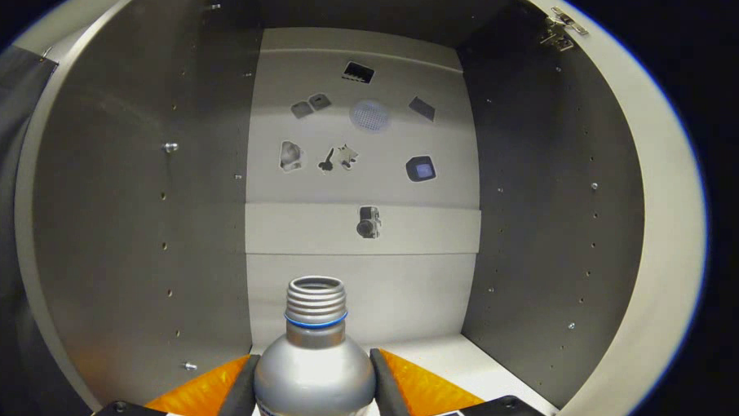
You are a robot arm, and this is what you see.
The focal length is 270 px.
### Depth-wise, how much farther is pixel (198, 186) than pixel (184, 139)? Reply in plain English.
Approximately 27 millimeters.

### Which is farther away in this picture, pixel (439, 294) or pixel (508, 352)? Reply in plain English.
The more distant is pixel (439, 294).

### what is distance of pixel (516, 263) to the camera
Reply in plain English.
It's roughly 304 millimeters from the lens.

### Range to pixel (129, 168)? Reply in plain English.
It's 88 millimeters away.

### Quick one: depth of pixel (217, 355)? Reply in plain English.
That's 176 millimeters.

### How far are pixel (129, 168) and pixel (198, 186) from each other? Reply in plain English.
Looks like 87 millimeters.

